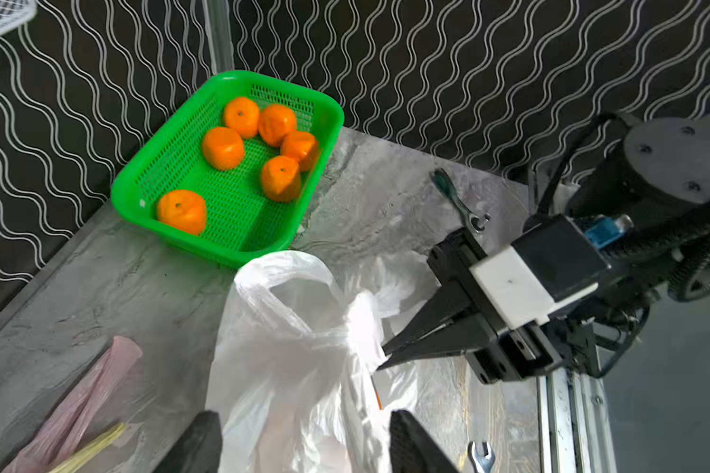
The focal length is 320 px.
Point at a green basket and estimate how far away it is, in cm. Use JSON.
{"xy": [253, 226], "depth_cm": 54.4}
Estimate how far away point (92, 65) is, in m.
0.48
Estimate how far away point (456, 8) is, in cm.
53.9
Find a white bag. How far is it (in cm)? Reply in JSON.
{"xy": [303, 456], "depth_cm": 20.5}
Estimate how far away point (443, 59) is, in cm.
60.2
